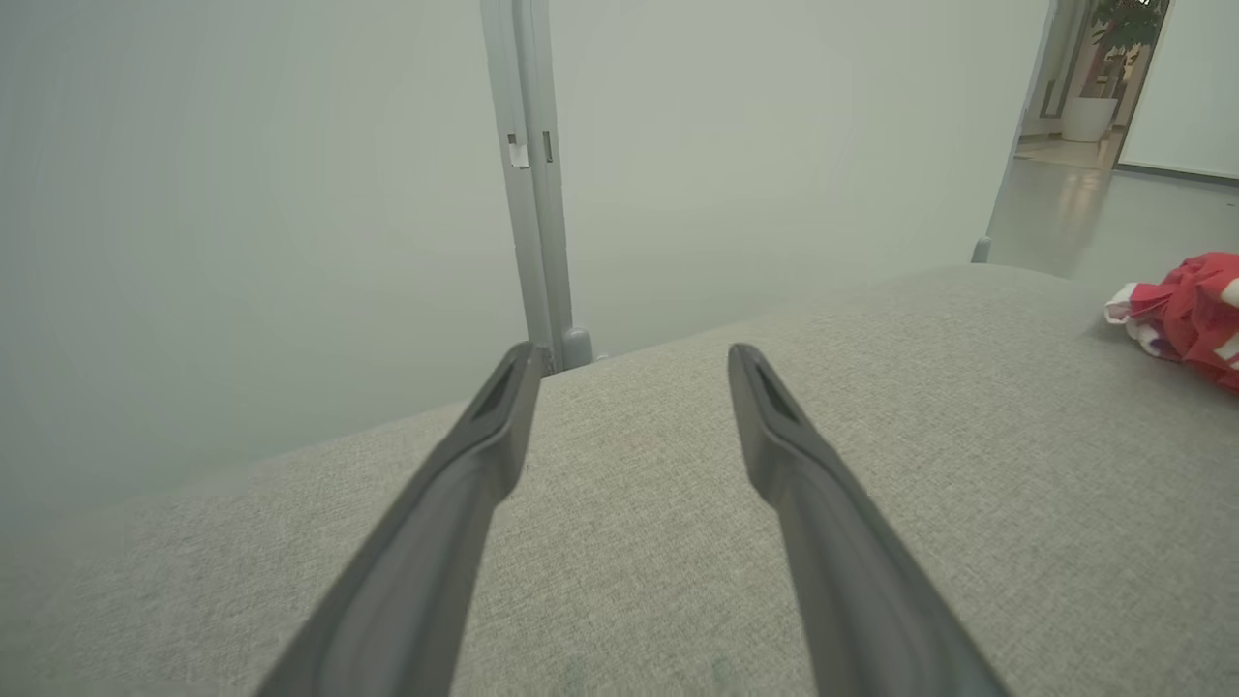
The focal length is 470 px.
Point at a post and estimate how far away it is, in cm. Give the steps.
Pixel: (532, 194)
Endpoints: (506, 187), (561, 180)
Size in the image = sqrt((561 - 506)^2 + (187 - 180)^2) = 55 px
Physical size: about 6.9 cm
Distance = focal length * physical size / size in the image = 470 * 6.9 / 55 = 59.0 cm
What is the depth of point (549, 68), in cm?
52.1
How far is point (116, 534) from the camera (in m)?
0.216
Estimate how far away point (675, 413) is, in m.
0.278
